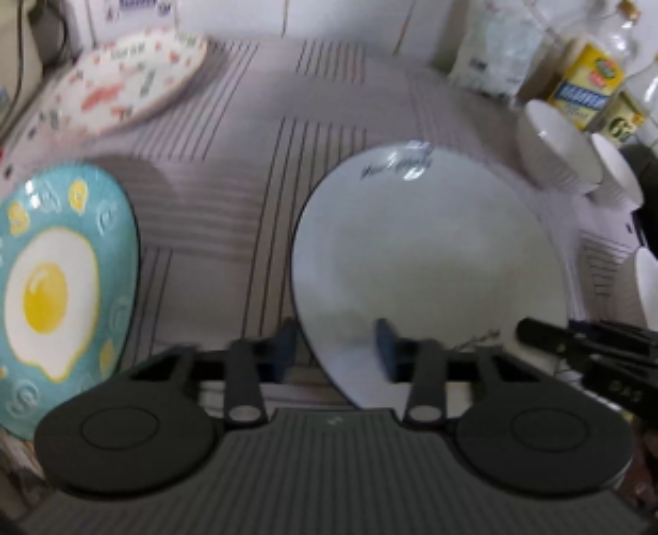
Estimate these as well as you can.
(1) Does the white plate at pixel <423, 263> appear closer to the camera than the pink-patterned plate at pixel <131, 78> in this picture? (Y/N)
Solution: Y
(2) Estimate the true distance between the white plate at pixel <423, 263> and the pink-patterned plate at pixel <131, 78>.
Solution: 0.367 m
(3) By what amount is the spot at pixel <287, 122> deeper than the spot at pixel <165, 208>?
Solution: 0.055 m
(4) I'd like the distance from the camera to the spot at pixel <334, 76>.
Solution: 0.301 m
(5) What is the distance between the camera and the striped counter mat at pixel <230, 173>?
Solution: 0.224 m
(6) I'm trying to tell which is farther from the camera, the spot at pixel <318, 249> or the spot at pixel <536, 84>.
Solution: The spot at pixel <536, 84>
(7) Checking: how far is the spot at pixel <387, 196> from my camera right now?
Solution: 0.211 m
